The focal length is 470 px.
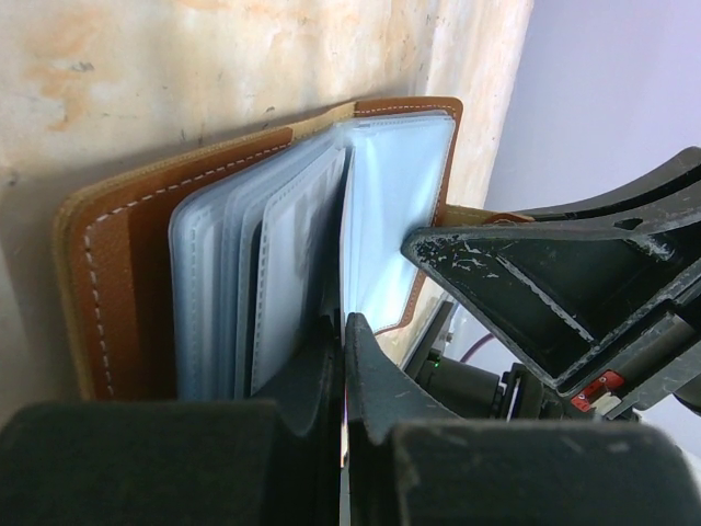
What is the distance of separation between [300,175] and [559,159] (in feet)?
1.76

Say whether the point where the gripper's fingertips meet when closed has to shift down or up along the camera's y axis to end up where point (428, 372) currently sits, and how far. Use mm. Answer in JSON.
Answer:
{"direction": "down", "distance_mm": 67}

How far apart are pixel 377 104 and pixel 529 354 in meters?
0.11

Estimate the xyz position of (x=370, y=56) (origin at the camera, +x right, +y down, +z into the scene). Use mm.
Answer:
(6, -64, 146)

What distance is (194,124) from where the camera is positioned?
0.08m

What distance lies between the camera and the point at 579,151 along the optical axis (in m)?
0.55

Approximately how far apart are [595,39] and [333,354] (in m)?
0.54

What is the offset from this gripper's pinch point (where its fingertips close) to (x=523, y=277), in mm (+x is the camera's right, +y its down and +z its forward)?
(69, -14, 36)

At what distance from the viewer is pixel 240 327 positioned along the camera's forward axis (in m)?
0.09

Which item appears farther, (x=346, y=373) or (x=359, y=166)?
(x=359, y=166)

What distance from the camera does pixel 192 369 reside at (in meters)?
0.09

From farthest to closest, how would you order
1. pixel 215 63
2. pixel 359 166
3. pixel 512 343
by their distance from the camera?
1. pixel 512 343
2. pixel 359 166
3. pixel 215 63

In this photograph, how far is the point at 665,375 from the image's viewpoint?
0.17 metres

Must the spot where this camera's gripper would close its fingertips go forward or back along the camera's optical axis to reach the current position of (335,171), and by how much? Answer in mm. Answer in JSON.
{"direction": "back", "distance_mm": 22}

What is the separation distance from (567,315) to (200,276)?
0.15 metres

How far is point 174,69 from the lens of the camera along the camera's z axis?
0.08 metres

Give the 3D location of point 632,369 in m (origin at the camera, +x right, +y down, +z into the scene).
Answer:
(0.103, 0.039, 0.173)

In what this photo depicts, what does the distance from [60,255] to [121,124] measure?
0.84 inches

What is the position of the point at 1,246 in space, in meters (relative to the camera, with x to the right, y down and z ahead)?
(-0.044, -0.002, 0.058)

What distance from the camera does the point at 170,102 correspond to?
0.254 ft

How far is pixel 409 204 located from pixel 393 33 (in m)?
0.06

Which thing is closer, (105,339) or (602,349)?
(105,339)

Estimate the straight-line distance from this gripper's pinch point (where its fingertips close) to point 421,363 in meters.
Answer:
0.24

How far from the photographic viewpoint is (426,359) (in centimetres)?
38.3

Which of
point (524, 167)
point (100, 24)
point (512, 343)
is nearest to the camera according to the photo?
point (100, 24)

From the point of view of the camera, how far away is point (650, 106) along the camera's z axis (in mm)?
509
